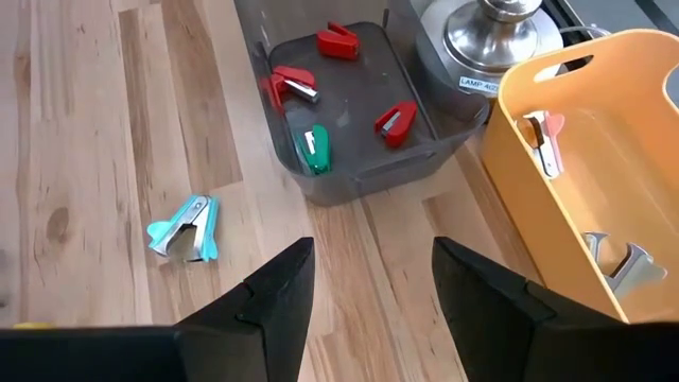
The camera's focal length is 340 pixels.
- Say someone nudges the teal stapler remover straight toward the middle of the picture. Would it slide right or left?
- Right
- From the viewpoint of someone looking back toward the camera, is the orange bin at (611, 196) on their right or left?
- Left
